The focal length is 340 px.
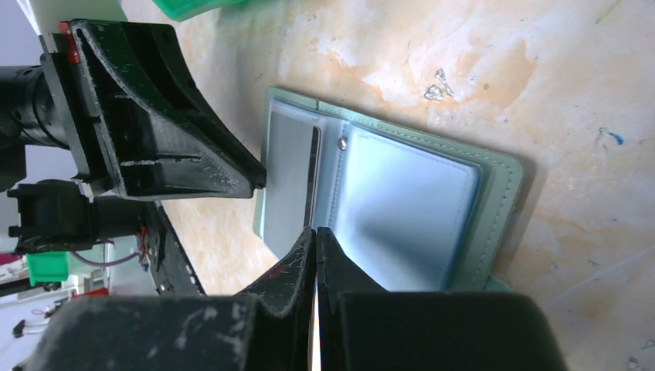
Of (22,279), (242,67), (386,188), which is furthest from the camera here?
(22,279)

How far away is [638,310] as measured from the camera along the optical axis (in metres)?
0.087

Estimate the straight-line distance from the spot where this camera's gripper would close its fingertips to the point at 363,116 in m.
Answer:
0.057

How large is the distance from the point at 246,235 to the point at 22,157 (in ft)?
0.595

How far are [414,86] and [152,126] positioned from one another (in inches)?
5.98

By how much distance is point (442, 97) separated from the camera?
12.6 cm

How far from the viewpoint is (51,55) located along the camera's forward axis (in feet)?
0.564

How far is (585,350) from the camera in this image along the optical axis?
97 millimetres

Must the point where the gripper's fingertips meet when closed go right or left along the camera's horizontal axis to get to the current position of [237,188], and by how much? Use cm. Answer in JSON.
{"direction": "left", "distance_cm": 5.0}

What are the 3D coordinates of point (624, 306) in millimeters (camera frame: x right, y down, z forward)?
(80, 32, 90)

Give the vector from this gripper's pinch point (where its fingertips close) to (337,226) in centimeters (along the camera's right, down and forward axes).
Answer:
(0.9, -0.1, 2.0)

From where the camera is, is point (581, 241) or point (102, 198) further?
point (102, 198)

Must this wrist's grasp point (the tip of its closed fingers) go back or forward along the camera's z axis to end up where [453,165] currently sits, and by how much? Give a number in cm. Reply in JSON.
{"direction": "back", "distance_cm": 3.1}

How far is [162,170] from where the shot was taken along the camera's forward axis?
20.7cm

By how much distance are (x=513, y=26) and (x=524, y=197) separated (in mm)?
55

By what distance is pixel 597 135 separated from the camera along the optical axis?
0.091 metres

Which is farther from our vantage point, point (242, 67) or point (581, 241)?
point (242, 67)

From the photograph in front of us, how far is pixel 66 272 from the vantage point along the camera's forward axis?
3.183 ft

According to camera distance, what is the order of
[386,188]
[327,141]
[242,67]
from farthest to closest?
1. [242,67]
2. [327,141]
3. [386,188]

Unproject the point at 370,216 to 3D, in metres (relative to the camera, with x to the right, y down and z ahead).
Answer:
(0.019, 0.013, 0.151)

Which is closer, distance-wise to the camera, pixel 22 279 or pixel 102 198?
pixel 102 198

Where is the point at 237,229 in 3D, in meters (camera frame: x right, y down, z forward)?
(-0.074, 0.034, 0.274)

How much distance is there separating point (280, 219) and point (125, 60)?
124 mm

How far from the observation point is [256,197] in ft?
0.804

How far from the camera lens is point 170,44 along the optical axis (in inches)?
8.33

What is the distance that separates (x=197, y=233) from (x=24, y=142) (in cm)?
16.0

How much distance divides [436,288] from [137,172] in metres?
0.183
